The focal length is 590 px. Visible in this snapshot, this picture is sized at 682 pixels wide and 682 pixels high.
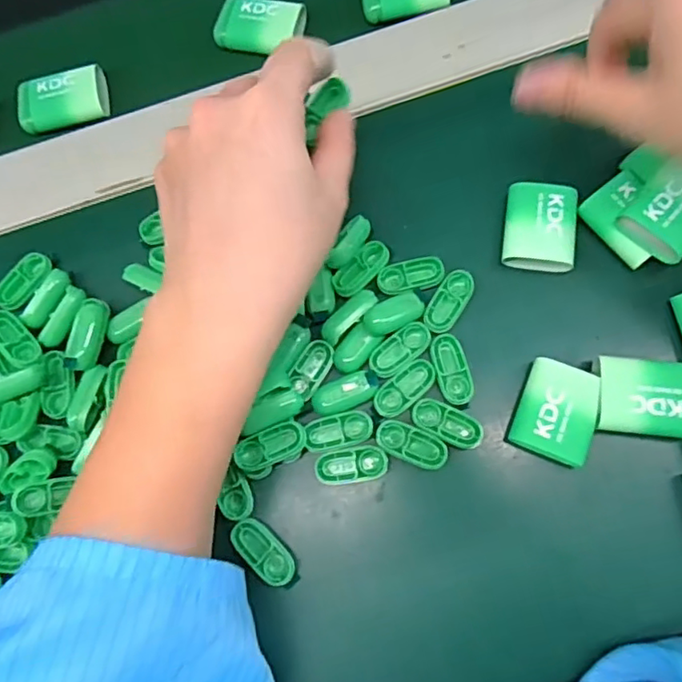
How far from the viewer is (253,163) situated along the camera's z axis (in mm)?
216

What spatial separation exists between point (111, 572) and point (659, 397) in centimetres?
23.6

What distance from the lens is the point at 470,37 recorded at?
1.075 ft

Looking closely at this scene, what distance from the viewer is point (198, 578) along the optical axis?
0.724ft

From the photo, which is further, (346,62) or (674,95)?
(346,62)

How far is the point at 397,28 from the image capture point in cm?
33.7

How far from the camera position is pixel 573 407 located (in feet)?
0.877

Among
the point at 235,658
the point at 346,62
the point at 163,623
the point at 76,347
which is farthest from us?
the point at 346,62

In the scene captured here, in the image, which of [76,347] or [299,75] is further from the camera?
[76,347]

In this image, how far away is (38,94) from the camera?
342 mm

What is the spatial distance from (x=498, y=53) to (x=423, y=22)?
0.050 meters

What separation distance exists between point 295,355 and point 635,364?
0.160m

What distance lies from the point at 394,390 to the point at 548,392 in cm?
7.2

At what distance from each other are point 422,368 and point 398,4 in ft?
0.722

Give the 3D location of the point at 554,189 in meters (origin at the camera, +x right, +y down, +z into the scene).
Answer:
(0.108, -0.077, 0.292)

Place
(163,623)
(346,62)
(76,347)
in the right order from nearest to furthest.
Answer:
(163,623) < (76,347) < (346,62)

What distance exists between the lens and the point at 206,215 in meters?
0.218

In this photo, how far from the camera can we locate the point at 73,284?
1.041 feet

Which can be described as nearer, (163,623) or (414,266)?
(163,623)

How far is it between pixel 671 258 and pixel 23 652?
30.0 cm

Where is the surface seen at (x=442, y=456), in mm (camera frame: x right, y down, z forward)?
(48, 54, 277)

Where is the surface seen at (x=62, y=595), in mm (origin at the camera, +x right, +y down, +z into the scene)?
(-92, 84, 201)

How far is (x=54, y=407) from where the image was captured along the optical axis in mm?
302
